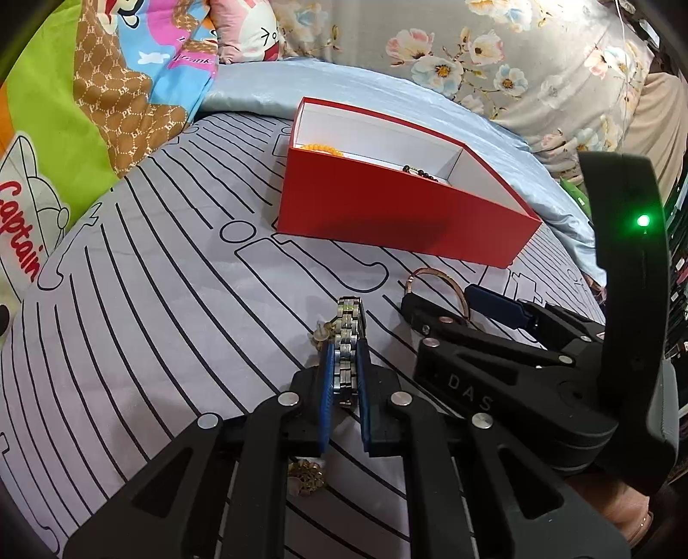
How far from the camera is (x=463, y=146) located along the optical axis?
1.023 ft

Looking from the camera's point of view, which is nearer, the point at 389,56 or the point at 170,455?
the point at 170,455

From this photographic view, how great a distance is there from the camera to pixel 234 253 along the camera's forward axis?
162 mm

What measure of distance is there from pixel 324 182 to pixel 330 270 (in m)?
0.057

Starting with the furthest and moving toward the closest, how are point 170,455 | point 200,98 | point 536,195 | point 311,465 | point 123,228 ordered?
1. point 536,195
2. point 200,98
3. point 123,228
4. point 311,465
5. point 170,455

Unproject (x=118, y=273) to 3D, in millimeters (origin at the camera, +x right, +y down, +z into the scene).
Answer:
(-145, -4, 124)

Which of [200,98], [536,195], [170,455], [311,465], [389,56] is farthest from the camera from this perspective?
[389,56]

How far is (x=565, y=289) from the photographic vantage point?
0.264 metres

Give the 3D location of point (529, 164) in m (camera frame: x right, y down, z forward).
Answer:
(0.712, -0.445, 0.765)

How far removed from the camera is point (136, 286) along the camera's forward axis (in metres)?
0.125

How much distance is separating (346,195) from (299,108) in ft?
0.427

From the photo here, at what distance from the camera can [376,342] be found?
15.1cm

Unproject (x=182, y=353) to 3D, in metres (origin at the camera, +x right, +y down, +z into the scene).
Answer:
(-0.083, 0.038, 0.113)

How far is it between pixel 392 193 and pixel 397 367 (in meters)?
0.109

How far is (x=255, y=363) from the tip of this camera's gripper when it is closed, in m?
0.046

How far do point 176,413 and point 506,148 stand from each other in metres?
1.076

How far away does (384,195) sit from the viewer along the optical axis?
167 millimetres

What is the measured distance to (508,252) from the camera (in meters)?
0.221

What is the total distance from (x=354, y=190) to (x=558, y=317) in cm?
15.4

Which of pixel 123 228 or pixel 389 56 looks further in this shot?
pixel 389 56

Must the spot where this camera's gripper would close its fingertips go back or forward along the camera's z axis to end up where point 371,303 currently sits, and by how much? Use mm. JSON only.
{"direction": "forward", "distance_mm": 37}

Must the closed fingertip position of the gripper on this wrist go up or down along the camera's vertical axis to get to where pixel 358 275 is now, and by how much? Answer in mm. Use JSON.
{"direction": "up", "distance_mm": 37}

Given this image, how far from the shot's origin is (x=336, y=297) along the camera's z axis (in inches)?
6.42

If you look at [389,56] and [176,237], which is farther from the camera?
[389,56]

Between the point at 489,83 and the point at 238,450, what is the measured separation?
4.463ft

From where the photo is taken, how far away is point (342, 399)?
0.112 meters

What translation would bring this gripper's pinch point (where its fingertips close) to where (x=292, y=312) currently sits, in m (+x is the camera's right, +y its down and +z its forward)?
(-0.029, -0.016, 0.017)
